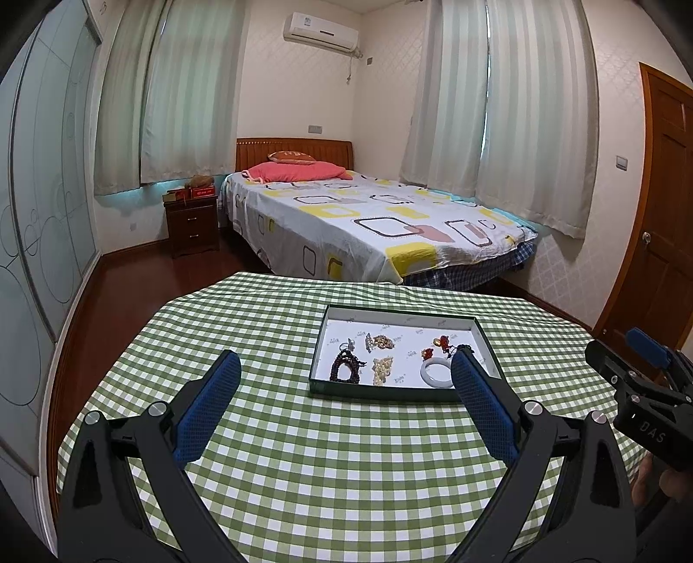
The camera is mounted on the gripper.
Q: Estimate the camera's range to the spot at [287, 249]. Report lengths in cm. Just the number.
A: 123.1
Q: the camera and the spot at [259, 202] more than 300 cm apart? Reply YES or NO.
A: NO.
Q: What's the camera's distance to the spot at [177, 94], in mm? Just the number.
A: 1519
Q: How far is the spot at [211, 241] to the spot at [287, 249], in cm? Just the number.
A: 122.4
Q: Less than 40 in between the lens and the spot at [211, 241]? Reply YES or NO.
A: NO.
